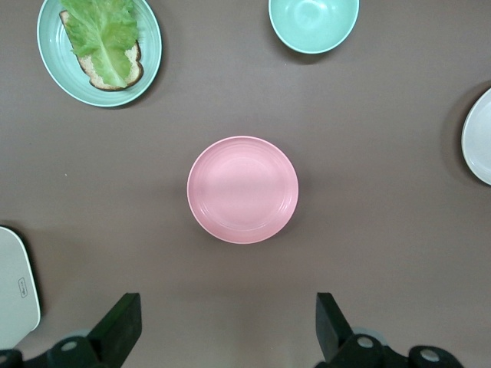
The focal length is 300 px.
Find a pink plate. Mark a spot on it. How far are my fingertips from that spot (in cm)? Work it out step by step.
Where the fingertips would meet: at (229, 299), depth ≈ 16.4 cm
Pink plate: at (242, 189), depth ≈ 55.4 cm
Ahead = object depth - fingertip depth = 55.4 - 16.4 = 39.0 cm
Right of the fingertips ≈ -0.1 cm
Down from the fingertips ≈ -5.8 cm
Distance = √(ahead² + right² + down²) = √(39.0² + (-0.1)² + (-5.8)²) = 39.4 cm
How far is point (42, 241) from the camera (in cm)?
57.8
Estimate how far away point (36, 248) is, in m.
0.581
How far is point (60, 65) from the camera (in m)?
0.495
